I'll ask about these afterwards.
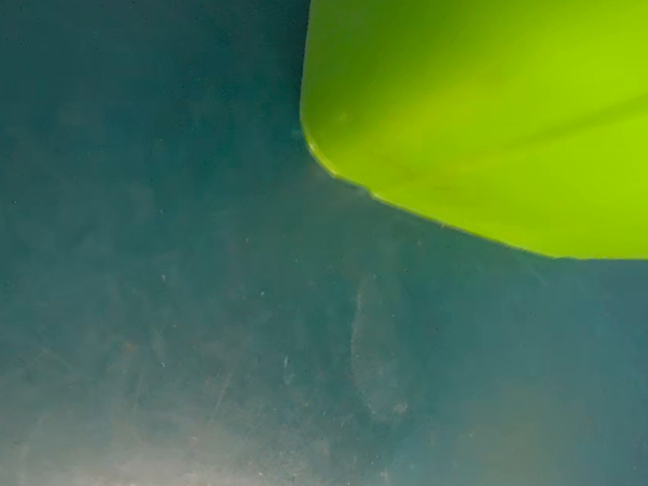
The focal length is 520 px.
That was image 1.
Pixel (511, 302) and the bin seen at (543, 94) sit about 8.2 inches from each other.
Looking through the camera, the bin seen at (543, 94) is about 5.7 inches away.
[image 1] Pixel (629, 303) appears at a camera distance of 14.6 inches.
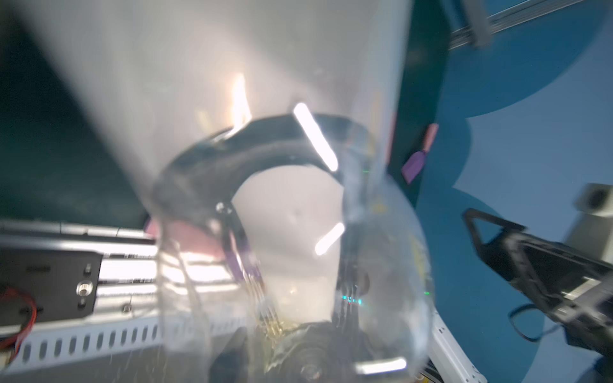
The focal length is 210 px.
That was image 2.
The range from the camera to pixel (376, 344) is 11.3 inches.
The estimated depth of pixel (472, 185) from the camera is 25.7 inches.
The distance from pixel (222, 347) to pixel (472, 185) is 30.1 inches.
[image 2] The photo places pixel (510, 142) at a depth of 23.8 inches.
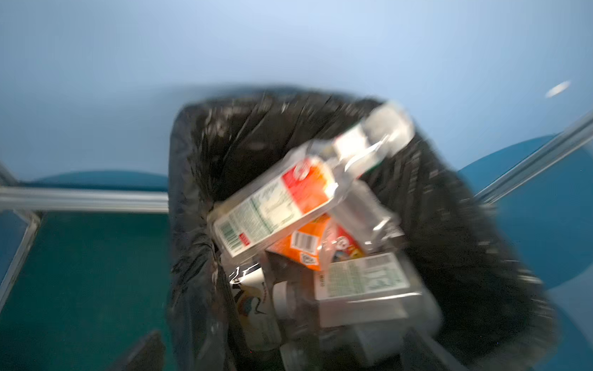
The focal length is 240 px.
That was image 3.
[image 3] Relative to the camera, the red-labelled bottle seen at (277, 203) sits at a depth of 10.4 inches.
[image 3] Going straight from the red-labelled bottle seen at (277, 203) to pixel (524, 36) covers 17.1 inches.
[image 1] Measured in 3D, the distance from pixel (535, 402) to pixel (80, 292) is 10.9 inches.
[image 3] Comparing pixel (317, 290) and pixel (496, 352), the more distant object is pixel (317, 290).
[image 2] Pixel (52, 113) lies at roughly 8.1 inches from the camera.
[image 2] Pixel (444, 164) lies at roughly 27.9 inches from the camera.
